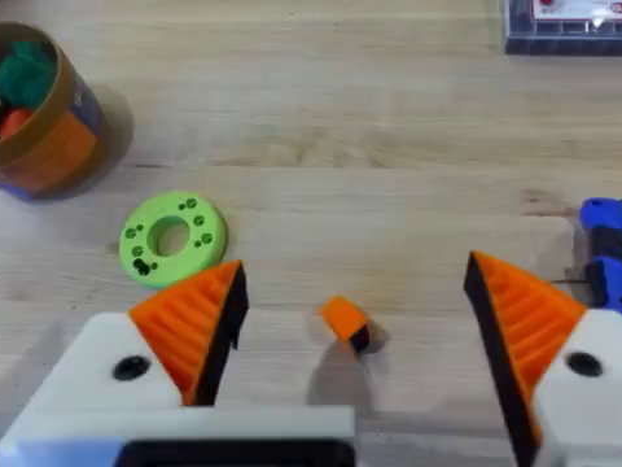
depth to pixel (331, 104) ... 47.2 cm.
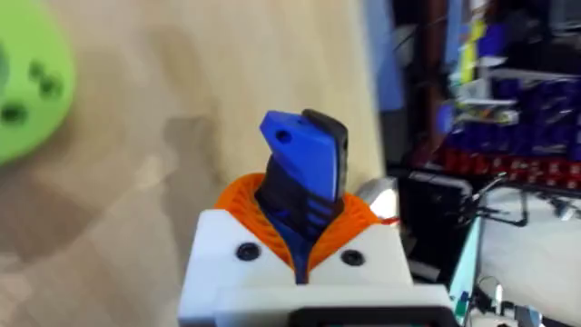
depth to pixel (140, 282) ... 21.2 cm.
